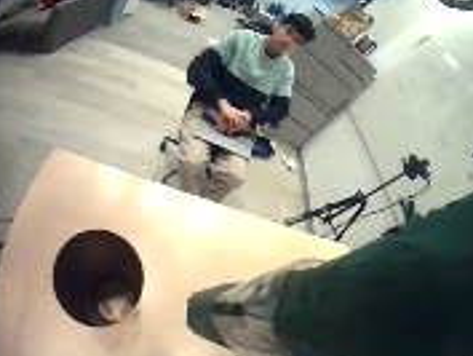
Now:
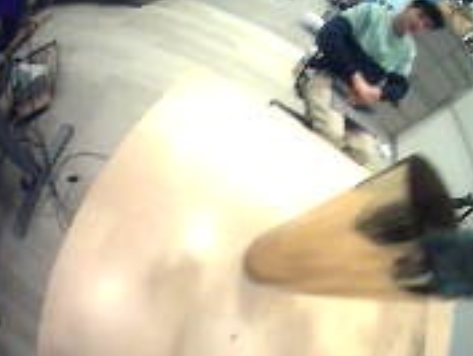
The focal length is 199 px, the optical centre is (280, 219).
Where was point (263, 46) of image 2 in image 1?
[161, 82]
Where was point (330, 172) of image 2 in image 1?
[170, 216]
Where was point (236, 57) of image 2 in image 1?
[133, 98]
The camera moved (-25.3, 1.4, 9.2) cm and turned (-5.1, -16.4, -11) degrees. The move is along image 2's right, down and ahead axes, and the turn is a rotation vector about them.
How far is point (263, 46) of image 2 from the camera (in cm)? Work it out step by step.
In image 1: (161, 82)
Lens distortion: too large to triangulate
Estimated depth ≈ 155.6 cm
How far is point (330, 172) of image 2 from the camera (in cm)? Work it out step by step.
In image 1: (170, 216)
Lens distortion: too large to triangulate
Estimated depth ≈ 46.5 cm
